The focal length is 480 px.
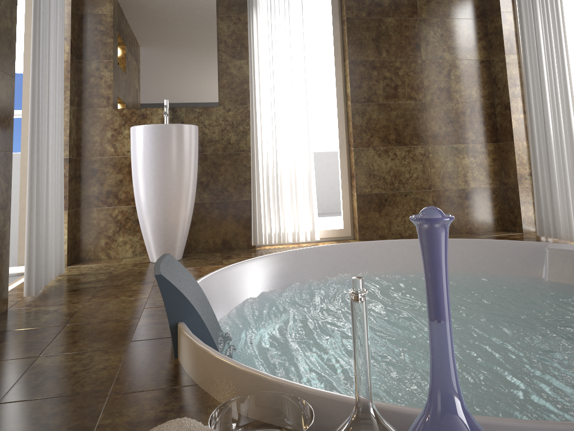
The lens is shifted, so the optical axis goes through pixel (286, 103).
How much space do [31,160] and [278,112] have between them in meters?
1.80

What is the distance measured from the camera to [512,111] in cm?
390

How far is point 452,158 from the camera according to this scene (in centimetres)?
397

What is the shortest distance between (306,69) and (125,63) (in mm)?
1374

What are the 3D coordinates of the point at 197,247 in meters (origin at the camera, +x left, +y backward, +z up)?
(0.65, -3.53, -1.05)

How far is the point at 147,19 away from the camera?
12.1 ft

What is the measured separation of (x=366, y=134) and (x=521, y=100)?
1293mm

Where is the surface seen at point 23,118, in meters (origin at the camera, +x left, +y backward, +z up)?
(1.75, -3.21, -0.10)

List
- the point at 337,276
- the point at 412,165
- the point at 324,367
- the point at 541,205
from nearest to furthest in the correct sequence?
the point at 324,367
the point at 337,276
the point at 541,205
the point at 412,165

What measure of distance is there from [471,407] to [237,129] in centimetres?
282

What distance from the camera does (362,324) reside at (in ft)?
2.27

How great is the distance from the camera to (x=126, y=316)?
202 centimetres

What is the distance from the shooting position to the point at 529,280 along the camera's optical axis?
6.64 ft

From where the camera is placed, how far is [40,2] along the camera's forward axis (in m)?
2.57

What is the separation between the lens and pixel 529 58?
3.58 meters

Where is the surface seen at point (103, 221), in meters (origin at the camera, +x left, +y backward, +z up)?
(1.30, -3.44, -0.83)

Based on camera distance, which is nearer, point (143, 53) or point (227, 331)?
point (227, 331)

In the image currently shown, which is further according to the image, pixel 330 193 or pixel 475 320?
pixel 330 193

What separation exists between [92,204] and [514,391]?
3030mm

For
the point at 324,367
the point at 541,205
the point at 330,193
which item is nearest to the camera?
the point at 324,367

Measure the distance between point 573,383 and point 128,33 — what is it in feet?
11.0

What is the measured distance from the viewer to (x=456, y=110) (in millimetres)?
4034
